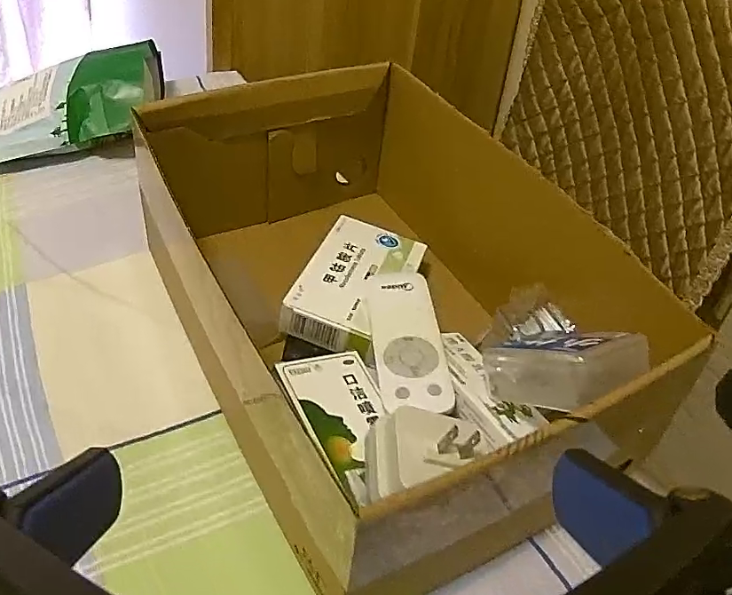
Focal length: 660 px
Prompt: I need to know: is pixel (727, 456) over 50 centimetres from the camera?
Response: yes

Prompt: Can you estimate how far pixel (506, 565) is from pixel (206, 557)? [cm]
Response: approx. 16.4 centimetres

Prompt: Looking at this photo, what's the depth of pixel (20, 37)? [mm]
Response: approx. 1269 millimetres

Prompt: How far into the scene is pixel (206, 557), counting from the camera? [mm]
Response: approx. 330 millimetres

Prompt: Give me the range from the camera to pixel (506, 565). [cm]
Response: approx. 34.1 centimetres

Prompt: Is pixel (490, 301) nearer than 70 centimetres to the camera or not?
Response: yes

